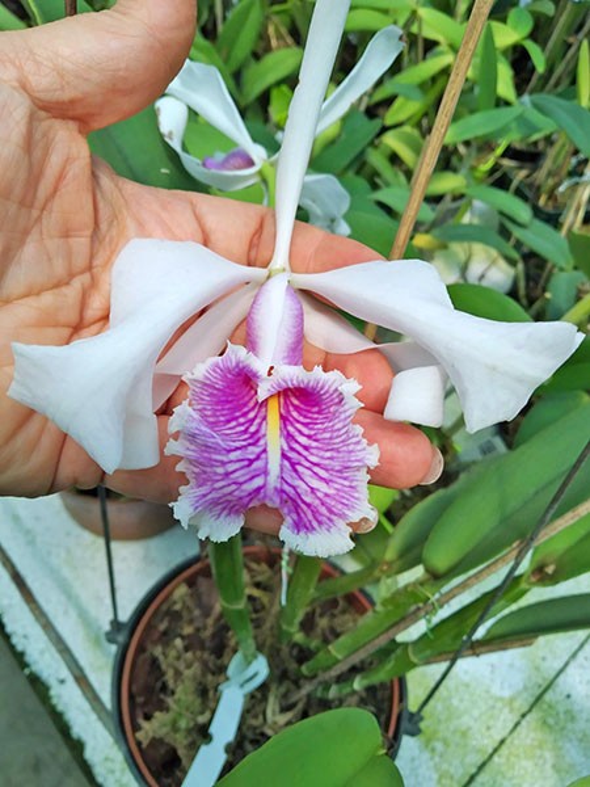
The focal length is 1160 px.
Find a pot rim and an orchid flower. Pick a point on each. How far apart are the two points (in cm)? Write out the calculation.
Pot rim: pixel (146, 618), depth ~ 56.9 cm
Orchid flower: pixel (248, 151), depth ~ 54.3 cm
Difference in the image plane ~ 22.8 cm
Depth difference = 56.9 - 54.3 = 2.6 cm
Total distance = sqrt(difference in the image plane**2 + depth difference**2) = sqrt(22.8**2 + 2.6**2) = 22.9 cm
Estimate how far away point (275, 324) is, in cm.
44.0
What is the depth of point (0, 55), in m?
0.438
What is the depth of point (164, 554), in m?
0.668
